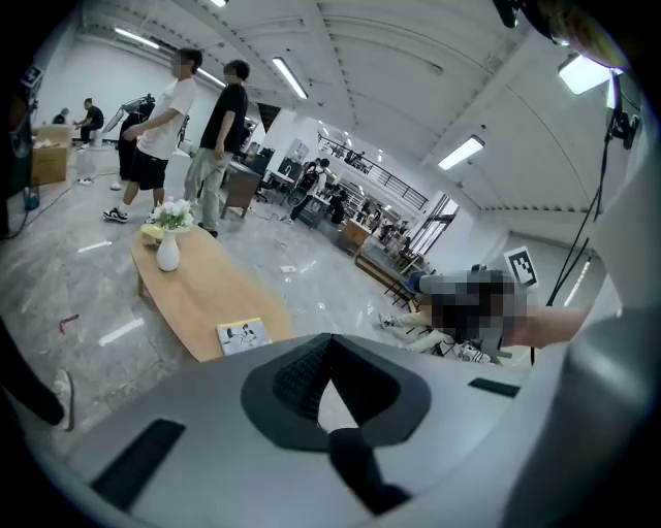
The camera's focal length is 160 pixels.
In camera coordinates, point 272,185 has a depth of 375 cm.
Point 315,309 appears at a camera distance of 150 cm.
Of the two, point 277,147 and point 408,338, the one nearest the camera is point 408,338.
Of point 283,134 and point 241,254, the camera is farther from point 283,134.
